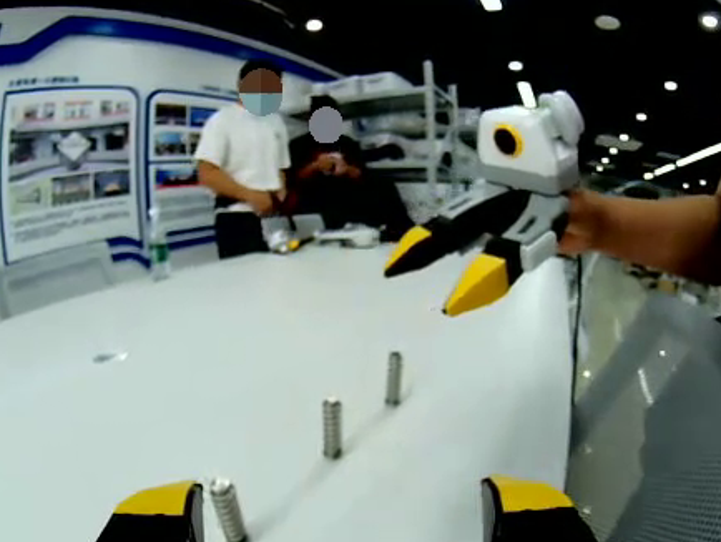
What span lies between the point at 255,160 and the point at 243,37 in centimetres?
182.0

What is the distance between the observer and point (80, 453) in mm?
222

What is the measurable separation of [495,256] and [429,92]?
2242 millimetres

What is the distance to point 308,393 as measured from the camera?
0.37 metres

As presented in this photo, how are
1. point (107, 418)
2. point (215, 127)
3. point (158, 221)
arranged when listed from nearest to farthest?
1. point (107, 418)
2. point (158, 221)
3. point (215, 127)

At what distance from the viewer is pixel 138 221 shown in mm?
1996

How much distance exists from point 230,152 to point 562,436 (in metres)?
1.55

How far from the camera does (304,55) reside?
3.04m

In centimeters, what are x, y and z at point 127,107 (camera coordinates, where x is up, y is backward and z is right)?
(113.7, -175.2, -147.0)

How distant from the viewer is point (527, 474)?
23.5 cm

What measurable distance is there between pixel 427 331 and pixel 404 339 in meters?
0.06

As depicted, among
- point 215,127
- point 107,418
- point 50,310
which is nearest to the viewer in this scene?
point 107,418

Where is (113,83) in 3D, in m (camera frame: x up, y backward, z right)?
(1.289, -1.628, -1.530)

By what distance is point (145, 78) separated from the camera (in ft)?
5.94

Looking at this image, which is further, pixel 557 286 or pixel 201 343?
pixel 557 286

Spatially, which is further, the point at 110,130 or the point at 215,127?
the point at 110,130

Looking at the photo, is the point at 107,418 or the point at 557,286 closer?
the point at 107,418

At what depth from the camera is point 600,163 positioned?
13.185 feet

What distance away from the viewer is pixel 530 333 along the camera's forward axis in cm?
55.9

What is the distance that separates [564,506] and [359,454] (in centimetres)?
22.7

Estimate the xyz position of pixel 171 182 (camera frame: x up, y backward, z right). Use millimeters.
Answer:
(665, -2169, -1296)

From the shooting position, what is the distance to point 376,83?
2487mm

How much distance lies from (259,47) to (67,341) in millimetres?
2990
